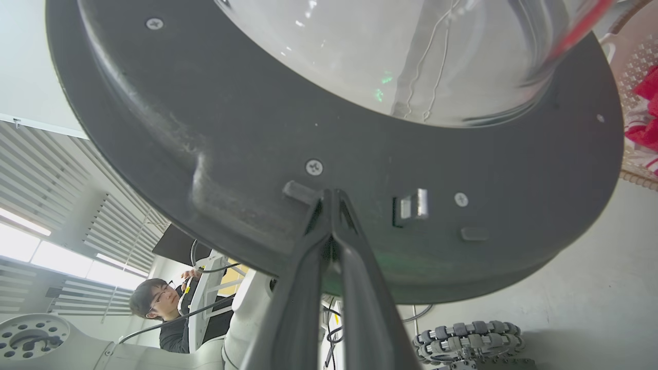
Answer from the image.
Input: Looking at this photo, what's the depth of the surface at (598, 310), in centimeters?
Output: 38.8 centimeters
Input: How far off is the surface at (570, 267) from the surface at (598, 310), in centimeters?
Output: 7.8 centimeters
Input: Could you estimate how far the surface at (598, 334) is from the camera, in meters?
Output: 0.377 meters
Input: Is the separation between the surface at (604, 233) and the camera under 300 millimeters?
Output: No
